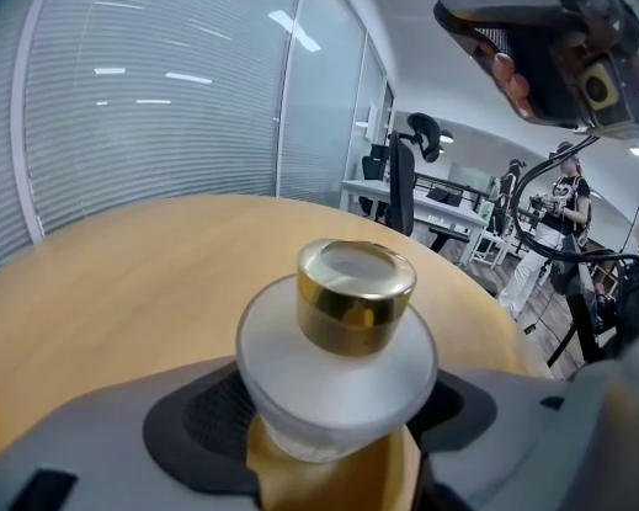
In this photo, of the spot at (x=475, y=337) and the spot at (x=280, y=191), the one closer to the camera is the spot at (x=475, y=337).
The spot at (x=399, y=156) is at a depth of 0.548 m.
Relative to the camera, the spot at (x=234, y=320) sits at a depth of 0.139 m.
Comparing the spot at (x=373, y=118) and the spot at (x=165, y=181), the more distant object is the spot at (x=373, y=118).
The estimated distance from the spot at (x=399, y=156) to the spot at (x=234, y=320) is 0.649 m.
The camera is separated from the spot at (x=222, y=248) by 0.245 m.
